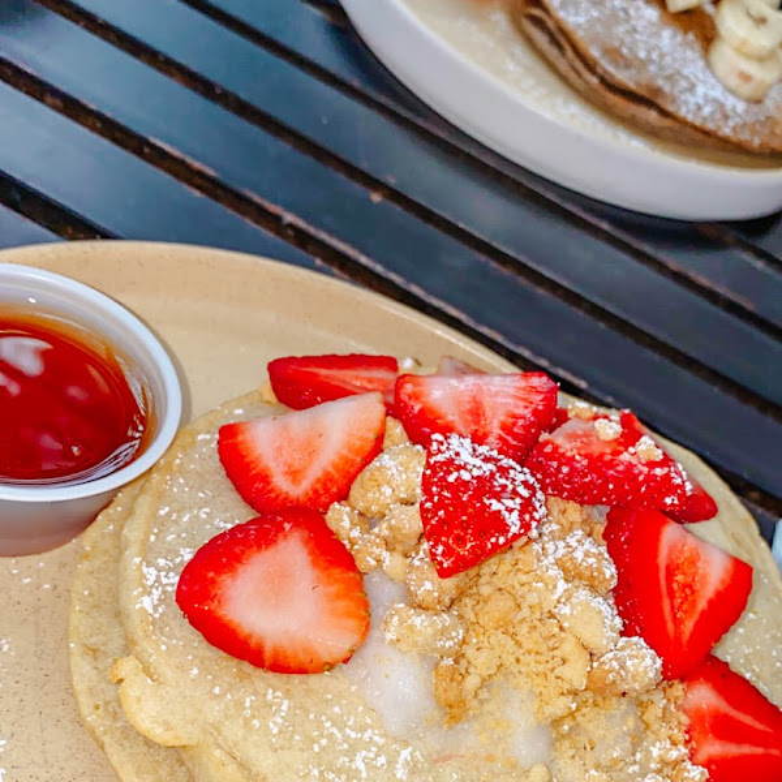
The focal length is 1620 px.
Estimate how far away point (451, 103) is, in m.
0.394
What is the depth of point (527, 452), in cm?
32.4
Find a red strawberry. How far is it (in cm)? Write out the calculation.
Position in the image: (278, 593)
Opposite edges: (183, 571), (368, 617)
Apparent size = √((368 − 183)² + (617 − 571)²) = 191 px
Actual size ≈ 3.5 cm
Depth = focal length × actual size / apparent size = 1620 × 3.5 / 191 = 29.7 cm
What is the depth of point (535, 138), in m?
0.390
